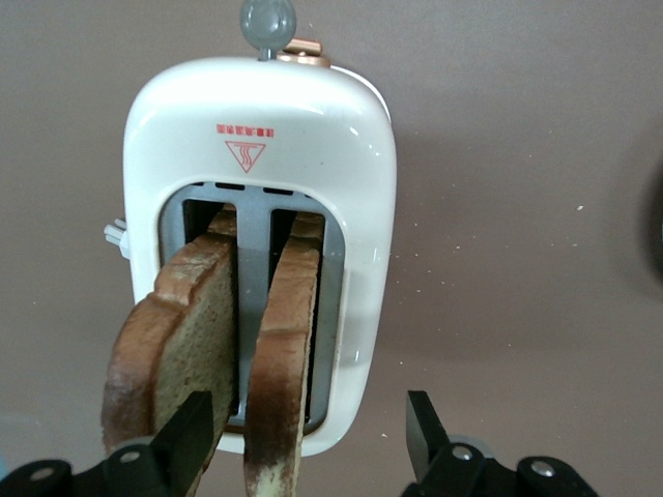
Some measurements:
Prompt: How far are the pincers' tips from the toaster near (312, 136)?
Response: 111 millimetres

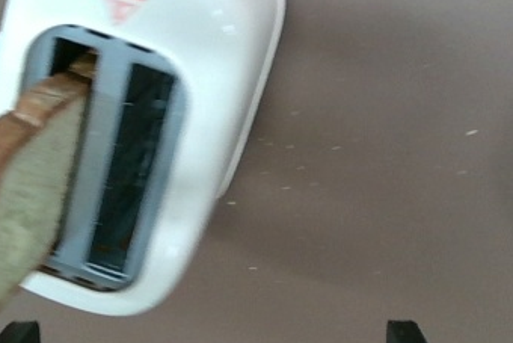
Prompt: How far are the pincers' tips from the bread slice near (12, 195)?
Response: 137 millimetres

